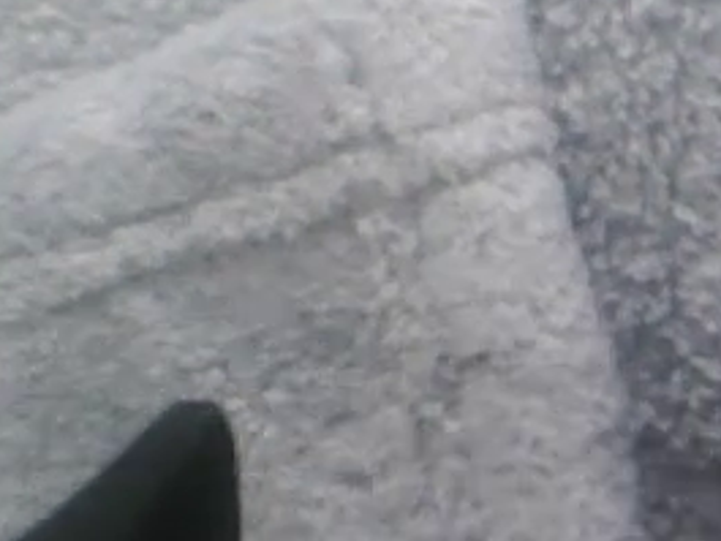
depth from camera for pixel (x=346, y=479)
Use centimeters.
Pixel (x=346, y=479) has a depth from the camera of 13.0 cm.
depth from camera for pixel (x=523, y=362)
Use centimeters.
Pixel (x=523, y=362) has a depth from the camera of 12.2 cm.
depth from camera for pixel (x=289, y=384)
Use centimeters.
Pixel (x=289, y=384) has a depth from the camera of 13.3 cm.
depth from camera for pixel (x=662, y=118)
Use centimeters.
Pixel (x=662, y=118) has a depth from the camera of 11.8 cm.
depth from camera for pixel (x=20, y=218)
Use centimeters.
Pixel (x=20, y=218) has a depth from the camera of 14.1 cm.
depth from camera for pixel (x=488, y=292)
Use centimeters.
Pixel (x=488, y=292) has a depth from the camera of 12.2 cm.
